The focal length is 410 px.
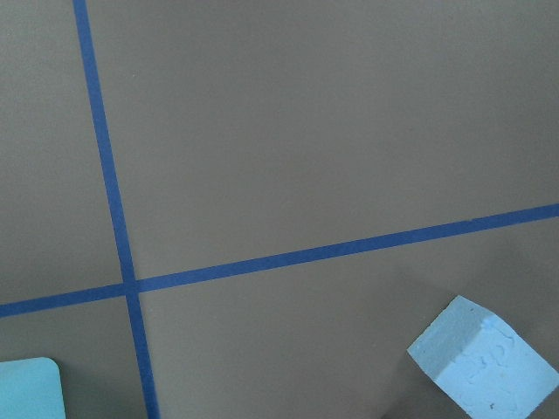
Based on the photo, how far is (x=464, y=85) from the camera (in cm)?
31.6

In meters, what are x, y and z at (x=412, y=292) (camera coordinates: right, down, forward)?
(0.104, 0.064, 0.318)

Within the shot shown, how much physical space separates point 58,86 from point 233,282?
20.8 cm

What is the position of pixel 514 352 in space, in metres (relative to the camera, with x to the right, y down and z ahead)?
(0.151, 0.091, 0.261)

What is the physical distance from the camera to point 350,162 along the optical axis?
31.8 centimetres

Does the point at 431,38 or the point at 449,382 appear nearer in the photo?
the point at 449,382

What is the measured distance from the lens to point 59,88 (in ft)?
1.047

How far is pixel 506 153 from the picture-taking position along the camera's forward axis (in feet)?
1.037

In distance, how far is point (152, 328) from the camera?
1.050ft

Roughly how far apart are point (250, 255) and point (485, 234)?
0.606 ft

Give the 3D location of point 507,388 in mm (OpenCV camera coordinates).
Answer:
(147, 114, 260)

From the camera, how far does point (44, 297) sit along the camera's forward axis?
0.320 meters

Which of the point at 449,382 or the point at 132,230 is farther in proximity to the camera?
the point at 132,230

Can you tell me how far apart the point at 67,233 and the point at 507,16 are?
15.19 inches

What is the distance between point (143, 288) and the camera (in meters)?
0.320

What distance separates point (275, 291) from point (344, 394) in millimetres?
98

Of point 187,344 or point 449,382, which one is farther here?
point 187,344

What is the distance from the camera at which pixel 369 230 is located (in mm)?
318

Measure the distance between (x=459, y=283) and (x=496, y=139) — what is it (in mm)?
116

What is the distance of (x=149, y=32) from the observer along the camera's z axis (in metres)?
0.318

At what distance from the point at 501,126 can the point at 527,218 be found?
0.075 meters
